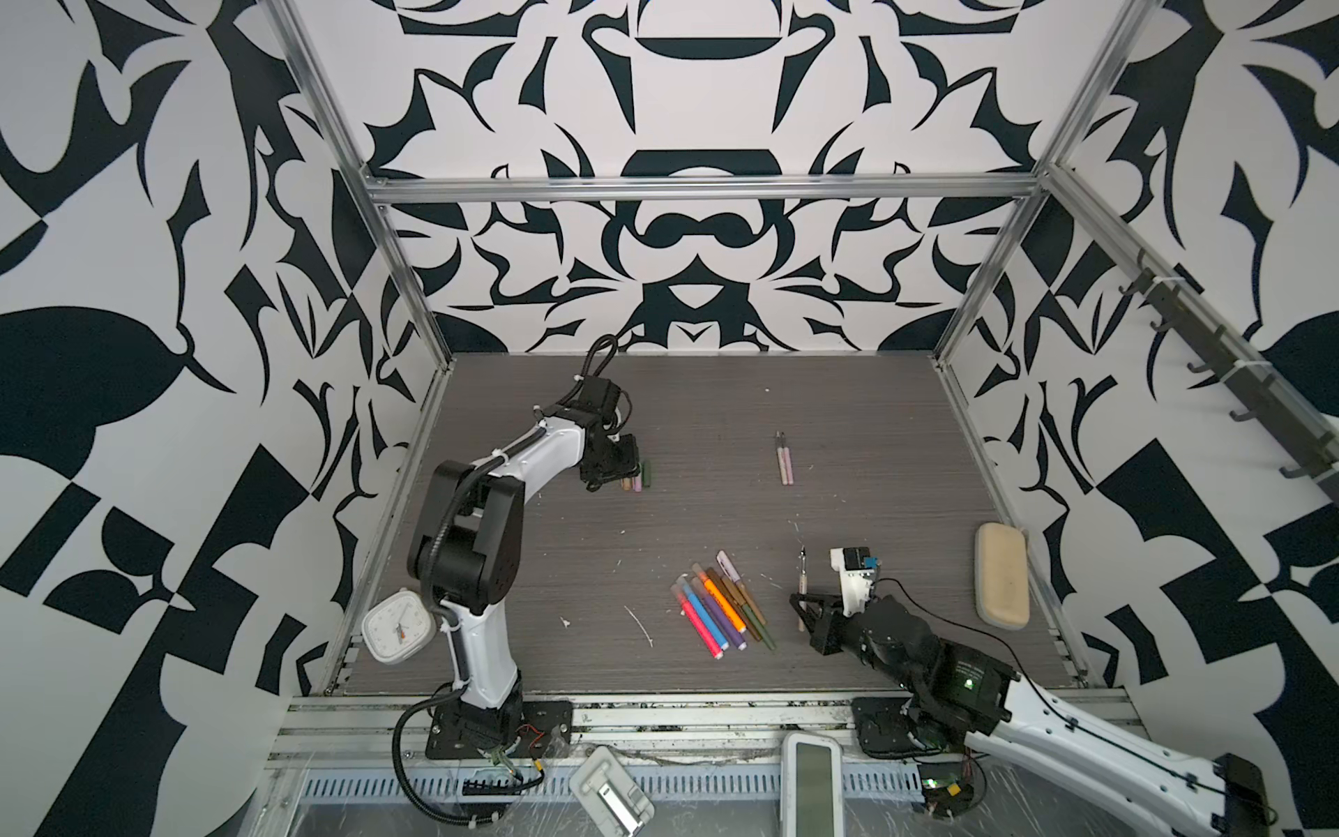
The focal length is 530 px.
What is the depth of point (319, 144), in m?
0.87
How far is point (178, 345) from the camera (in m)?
0.60
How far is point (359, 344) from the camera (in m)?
0.96
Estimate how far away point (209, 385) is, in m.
0.65
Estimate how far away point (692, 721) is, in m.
0.76
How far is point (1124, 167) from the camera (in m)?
0.78
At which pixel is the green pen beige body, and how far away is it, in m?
(779, 453), 1.055 m
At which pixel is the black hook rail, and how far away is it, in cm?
(1270, 396), 56.0 cm
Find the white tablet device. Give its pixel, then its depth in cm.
(812, 763), 68.9 cm
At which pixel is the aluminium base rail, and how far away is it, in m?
(314, 734), 0.762 m
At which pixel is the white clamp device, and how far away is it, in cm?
(600, 784), 69.0 cm
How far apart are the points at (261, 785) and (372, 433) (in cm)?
54.7
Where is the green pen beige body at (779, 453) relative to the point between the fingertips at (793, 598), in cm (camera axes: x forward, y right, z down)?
24.2, 2.8, -20.1
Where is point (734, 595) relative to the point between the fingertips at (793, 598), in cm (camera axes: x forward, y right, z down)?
5.5, -8.5, 1.5
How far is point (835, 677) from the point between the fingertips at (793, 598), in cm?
13.1
